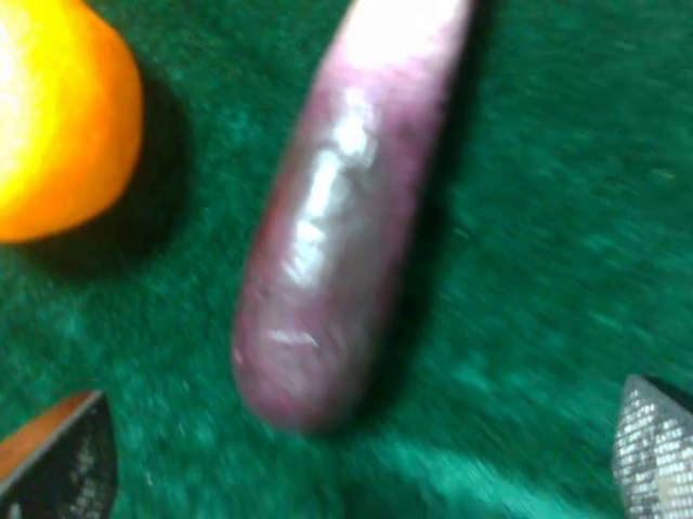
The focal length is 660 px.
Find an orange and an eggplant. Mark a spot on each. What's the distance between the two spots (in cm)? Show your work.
Orange: pixel (53, 119), depth ≈ 16.2 cm
Eggplant: pixel (347, 216), depth ≈ 16.2 cm
Offset in the image plane ≈ 7.5 cm
Depth offset = 16.2 - 16.2 = 0.0 cm
Total distance = √(offset in the image plane² + depth offset²) = √(7.5² + 0.0²) = 7.5 cm
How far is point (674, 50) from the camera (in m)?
0.186
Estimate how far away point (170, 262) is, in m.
0.209
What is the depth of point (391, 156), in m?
0.166
